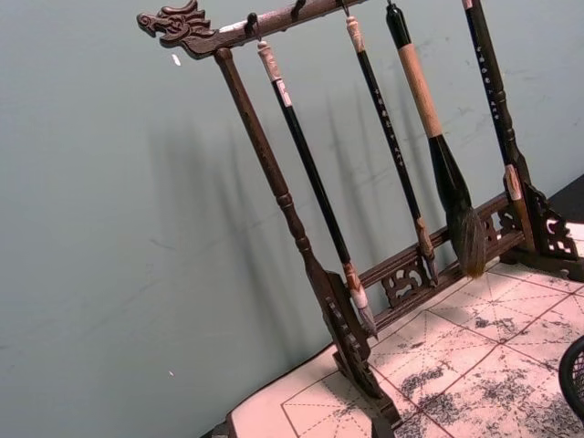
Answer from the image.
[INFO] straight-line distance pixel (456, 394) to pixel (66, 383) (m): 0.360
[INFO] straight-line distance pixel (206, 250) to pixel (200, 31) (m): 0.210
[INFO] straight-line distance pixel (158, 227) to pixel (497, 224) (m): 0.340
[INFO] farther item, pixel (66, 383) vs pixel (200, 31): pixel (66, 383)
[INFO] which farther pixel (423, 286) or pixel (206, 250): pixel (206, 250)
